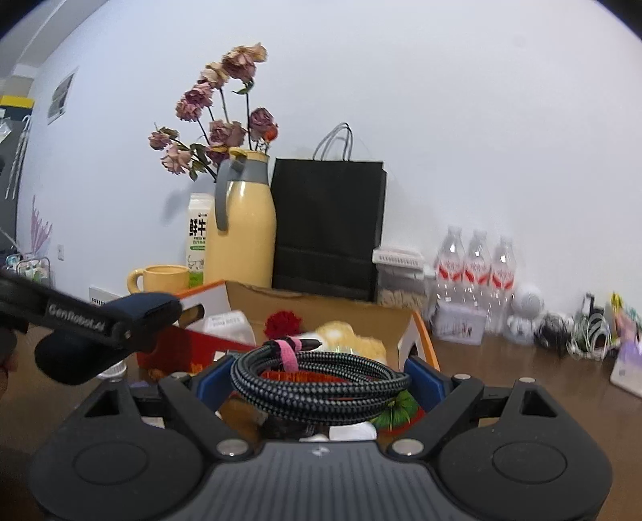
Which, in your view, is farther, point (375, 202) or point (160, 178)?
point (160, 178)

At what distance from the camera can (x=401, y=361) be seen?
0.407 meters

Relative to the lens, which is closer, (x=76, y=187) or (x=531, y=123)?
(x=531, y=123)

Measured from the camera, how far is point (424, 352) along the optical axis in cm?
31.2

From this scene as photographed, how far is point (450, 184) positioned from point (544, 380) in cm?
46.8

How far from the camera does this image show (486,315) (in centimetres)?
52.0

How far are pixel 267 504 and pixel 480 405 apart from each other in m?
0.074

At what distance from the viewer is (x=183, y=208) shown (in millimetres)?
845

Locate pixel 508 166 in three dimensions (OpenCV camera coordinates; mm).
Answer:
(447, -293, 564)

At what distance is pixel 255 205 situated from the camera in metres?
0.519

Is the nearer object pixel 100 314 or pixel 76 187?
pixel 100 314

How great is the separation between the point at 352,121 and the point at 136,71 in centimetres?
102.8

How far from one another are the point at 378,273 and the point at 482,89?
21.74 inches

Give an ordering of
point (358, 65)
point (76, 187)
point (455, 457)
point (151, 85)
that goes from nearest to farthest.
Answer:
point (455, 457), point (358, 65), point (151, 85), point (76, 187)

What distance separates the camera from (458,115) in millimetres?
577

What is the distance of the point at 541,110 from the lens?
0.498 metres

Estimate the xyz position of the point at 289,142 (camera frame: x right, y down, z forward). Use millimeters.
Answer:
(-82, -385, 712)

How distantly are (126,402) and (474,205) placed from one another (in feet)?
2.354

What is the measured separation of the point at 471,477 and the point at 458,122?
2.479 feet

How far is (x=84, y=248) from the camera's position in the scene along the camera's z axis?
106.2cm

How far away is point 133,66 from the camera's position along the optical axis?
833 millimetres

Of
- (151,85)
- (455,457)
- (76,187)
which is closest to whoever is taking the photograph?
(455,457)

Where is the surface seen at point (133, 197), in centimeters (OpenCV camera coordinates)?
(-69.7, -34.0, 91.3)
